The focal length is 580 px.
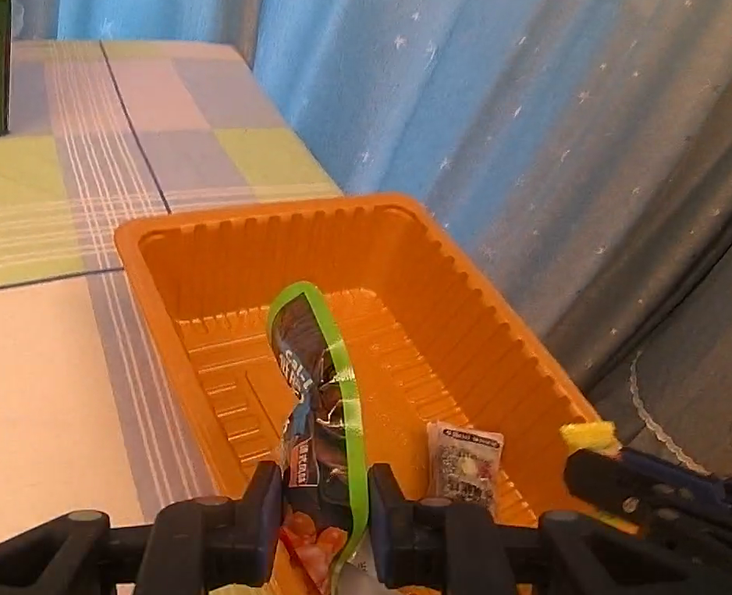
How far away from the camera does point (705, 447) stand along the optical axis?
3.417 feet

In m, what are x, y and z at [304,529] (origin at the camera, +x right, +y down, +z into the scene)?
(-0.015, 0.057, 0.135)

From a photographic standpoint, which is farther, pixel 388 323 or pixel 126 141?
pixel 126 141

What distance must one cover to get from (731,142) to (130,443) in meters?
1.180

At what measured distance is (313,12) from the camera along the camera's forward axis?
75.6 centimetres

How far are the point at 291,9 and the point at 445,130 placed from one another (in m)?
0.331

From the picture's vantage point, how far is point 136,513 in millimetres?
257

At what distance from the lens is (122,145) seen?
0.459 metres

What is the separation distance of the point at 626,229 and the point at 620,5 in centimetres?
40.3

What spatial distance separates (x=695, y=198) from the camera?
3.519ft

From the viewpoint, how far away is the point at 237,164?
49.2 centimetres

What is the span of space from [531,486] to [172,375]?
227 mm

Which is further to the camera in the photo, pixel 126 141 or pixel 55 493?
pixel 126 141

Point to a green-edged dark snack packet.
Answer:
(314,386)

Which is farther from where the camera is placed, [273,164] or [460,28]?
[460,28]

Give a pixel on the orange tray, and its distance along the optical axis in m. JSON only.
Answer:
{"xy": [264, 223], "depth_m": 0.351}

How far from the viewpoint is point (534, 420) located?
1.116 feet

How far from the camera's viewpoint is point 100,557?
3.25 inches

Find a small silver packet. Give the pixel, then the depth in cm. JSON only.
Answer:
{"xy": [463, 456], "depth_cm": 32.2}

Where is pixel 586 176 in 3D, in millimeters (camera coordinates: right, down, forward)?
(405, -225, 1004)
